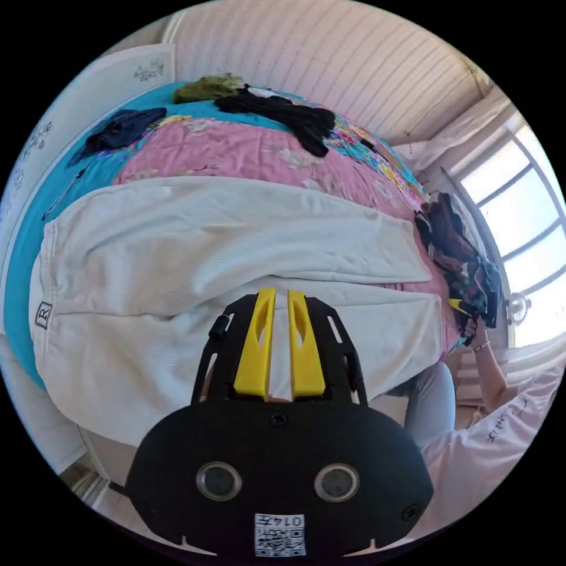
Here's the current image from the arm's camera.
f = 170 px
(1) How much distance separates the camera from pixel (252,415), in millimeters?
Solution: ~46 mm
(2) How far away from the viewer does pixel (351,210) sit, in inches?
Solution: ~17.4 in
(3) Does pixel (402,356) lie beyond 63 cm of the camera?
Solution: no
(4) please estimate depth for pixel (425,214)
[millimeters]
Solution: ~619 mm
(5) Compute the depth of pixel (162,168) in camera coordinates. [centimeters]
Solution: ~25.9 cm
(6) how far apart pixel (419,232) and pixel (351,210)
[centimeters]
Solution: ~48.8 cm
